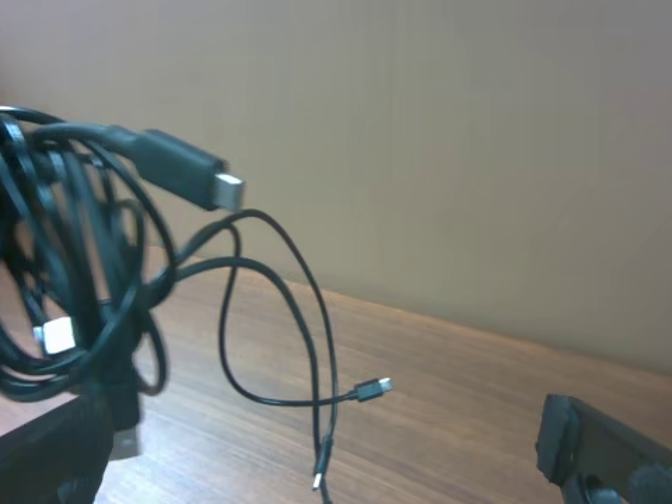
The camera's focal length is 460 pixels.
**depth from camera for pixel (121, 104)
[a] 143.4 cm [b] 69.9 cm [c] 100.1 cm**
b

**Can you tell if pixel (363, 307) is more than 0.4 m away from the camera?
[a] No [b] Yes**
b

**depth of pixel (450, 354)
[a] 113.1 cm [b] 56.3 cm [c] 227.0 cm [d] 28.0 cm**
b

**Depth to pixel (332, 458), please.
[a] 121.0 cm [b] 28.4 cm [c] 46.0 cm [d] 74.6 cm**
c

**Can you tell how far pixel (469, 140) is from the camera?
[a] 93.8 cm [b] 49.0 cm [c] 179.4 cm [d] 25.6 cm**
b

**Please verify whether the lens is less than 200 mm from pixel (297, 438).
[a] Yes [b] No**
b

